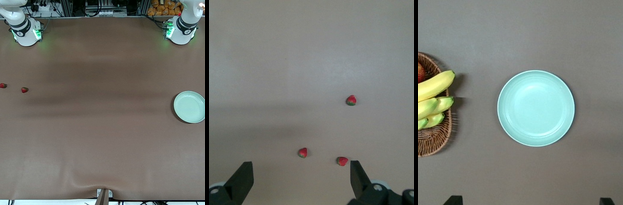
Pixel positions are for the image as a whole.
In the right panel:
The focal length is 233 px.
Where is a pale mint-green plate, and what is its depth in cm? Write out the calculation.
Location: (536, 108)
Opposite edges: (497, 108), (574, 108)
Span in the image = 574 - 497 = 77 px
Physical span: about 20.1 cm
Distance from the camera = focal length * physical span / span in the image = 233 * 20.1 / 77 = 60.8 cm
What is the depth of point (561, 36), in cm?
58.1
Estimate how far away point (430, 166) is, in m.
0.668
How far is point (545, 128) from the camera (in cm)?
62.5
